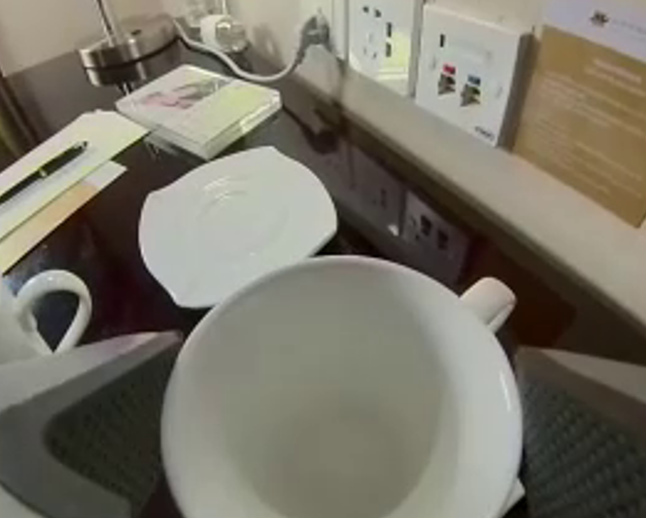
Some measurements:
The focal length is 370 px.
Question: The surface at [157, 162] from the cup at [340, 430], distance (inches)? Reply in plain English.
Answer: It comes to 12.7 in.

Question: Does the cup at [340, 430] fall at a range of less than 7 in from the camera?
Answer: Yes.

Question: how much behind the surface at [399, 370] is the surface at [597, 115]
Give it in inches. Reply in plain English.
Answer: Roughly 2.7 in.

Question: What's the distance from my viewpoint to the surface at [525, 135] (inches)? Reply in plain English.
Answer: Approximately 8.7 in.

Question: Is the distance from the camera to the surface at [132, 35] smaller than the distance from the camera to the surface at [157, 162]?
Answer: No.

Question: the surface at [330, 40] further than 20 in from cam
Answer: No.

